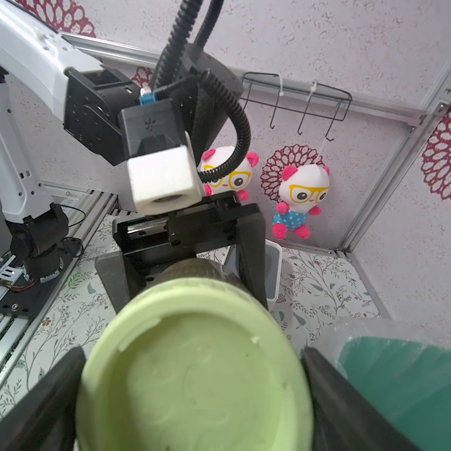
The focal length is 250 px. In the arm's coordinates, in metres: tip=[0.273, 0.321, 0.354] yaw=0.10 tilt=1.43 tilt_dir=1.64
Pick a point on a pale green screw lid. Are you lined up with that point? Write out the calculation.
Pale green screw lid: pixel (192, 374)
Where the gripper would land, going straight down: (195, 364)
Gap right in the picture ≈ -0.003 m
Gap up in the picture ≈ -0.010 m
Picture right, in the arm's axes = (cos(yaw), sin(yaw)) = (cos(0.10), sin(0.10)) = (0.995, 0.100)
Picture up, in the arm's axes = (-sin(yaw), cos(yaw)) = (-0.100, 0.995)
Move = gap right × picture right + gap up × picture up = -0.003 × (0.995, 0.100) + (-0.010) × (-0.100, 0.995) = (-0.002, -0.010) m
New position = tip + move = (0.273, 0.321) + (-0.002, -0.010) = (0.271, 0.311) m
Length of the move = √((-0.002)² + (-0.010)²) = 0.010 m
Lined up (within 0.02 m)? 0.010 < 0.02, so yes
